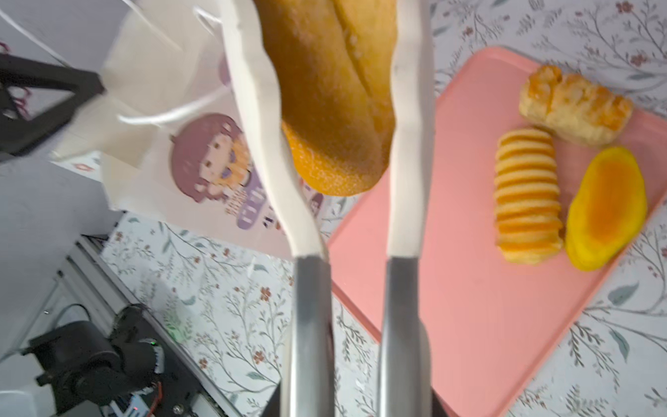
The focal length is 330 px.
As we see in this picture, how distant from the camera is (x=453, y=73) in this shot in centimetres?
46.3

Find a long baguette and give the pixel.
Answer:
(324, 63)

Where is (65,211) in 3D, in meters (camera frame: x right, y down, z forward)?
(-0.494, 0.005, 0.653)

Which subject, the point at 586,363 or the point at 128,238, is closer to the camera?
the point at 586,363

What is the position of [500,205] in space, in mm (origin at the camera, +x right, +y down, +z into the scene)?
(186, -3, 358)

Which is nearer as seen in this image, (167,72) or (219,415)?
(167,72)

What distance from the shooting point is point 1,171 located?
559 mm

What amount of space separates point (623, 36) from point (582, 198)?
224 mm

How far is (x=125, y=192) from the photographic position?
243 millimetres

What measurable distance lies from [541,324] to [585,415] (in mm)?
82

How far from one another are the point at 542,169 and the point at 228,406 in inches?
18.99

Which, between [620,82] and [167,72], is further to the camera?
[620,82]

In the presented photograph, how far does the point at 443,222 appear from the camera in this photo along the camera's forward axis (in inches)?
16.12

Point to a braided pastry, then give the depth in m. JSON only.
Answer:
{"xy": [575, 106], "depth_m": 0.342}

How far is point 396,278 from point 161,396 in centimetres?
55.5

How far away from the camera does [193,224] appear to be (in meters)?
0.300

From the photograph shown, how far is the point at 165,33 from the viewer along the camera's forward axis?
0.330 m

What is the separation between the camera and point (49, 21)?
523 mm

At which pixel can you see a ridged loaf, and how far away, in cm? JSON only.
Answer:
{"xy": [528, 195], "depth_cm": 34.3}

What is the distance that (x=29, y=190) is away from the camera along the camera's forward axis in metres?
0.596
